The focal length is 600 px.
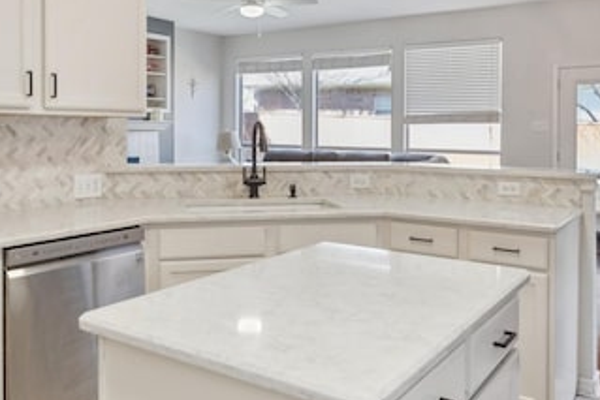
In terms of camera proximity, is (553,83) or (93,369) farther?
(553,83)

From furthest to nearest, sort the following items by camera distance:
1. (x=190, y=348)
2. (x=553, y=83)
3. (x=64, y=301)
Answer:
(x=553, y=83)
(x=64, y=301)
(x=190, y=348)

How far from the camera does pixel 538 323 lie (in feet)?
8.56

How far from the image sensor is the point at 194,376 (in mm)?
1189

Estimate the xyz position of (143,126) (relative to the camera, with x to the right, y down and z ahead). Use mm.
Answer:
(-1914, -918, 7298)

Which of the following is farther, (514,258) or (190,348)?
(514,258)

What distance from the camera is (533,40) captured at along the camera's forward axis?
6.34 meters

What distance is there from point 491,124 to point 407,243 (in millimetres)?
4372

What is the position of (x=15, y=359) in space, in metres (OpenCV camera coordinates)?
(-1.03, 0.56, 2.26)

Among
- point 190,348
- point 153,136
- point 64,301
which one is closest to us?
point 190,348

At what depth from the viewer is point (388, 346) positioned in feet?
3.88

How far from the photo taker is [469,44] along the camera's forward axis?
6779 millimetres

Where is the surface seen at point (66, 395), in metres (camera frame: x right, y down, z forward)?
(-0.90, 0.74, 2.45)

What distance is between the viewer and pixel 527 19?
633 centimetres

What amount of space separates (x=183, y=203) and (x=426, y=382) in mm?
2197

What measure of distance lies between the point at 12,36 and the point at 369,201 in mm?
1919

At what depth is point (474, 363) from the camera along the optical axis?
1.42 m

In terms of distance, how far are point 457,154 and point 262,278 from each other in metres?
5.84

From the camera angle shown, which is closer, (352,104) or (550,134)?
(550,134)

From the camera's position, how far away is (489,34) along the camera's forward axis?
6596mm

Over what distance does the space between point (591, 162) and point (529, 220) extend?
4126mm

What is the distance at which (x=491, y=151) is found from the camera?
6864mm

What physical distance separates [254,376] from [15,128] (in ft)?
7.52
